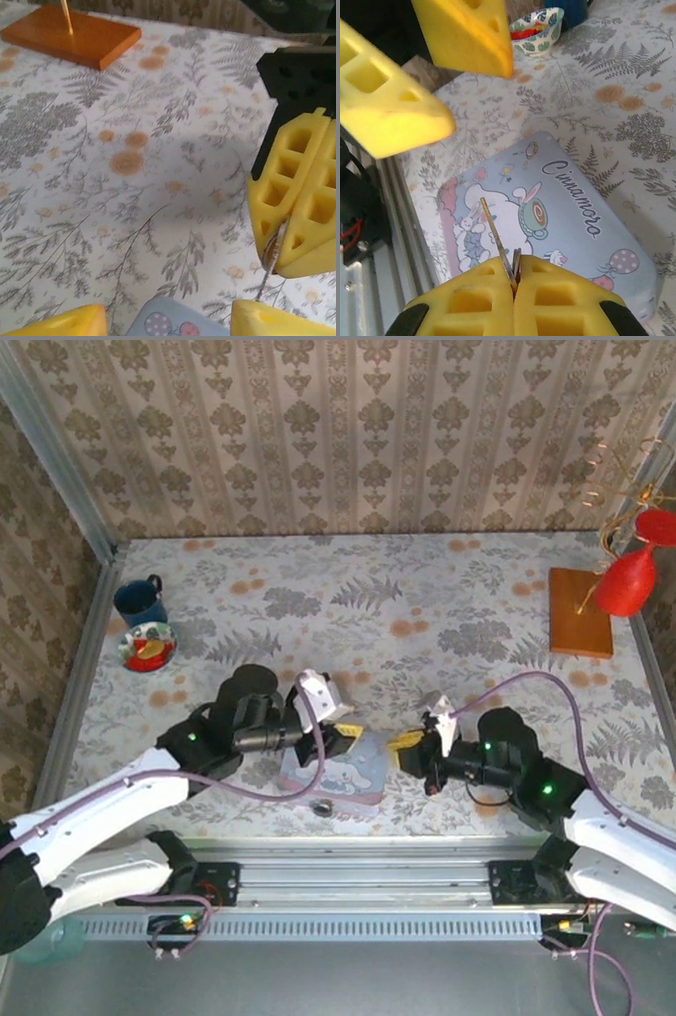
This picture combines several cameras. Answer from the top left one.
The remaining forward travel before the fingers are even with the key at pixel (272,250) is 0.05 meters.
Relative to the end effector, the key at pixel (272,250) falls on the right.
